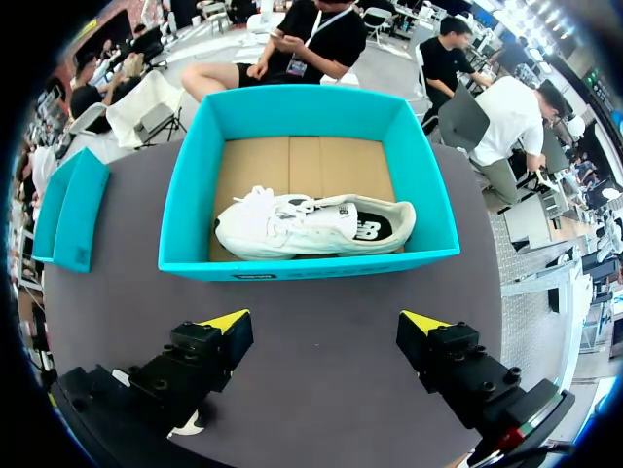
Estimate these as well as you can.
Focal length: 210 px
1. distance from pixel (336, 161) to pixel (350, 351)? Use cm. Reply in plain English.
The segment joining pixel (336, 161) and pixel (350, 351) has a length of 36 centimetres.
2. Is pixel (336, 161) nearer to the camera than pixel (410, 253), or the other way round? Reply in plain English.
Of the two, pixel (410, 253) and pixel (336, 161), the one nearest the camera is pixel (410, 253).
3. Quick one: depth of pixel (342, 328)? Use cm. Reply in plain English.
In camera coordinates, pixel (342, 328) has a depth of 32 centimetres.
4. Checking: how far is pixel (350, 351) from my camera right now? Use cm. Reply in plain English.
Judging by eye, pixel (350, 351) is 31 centimetres from the camera.
5. How far away does pixel (263, 126) sit from the point where this was shot? Use cm. Reply in plain English.
Pixel (263, 126) appears at a camera distance of 35 centimetres.
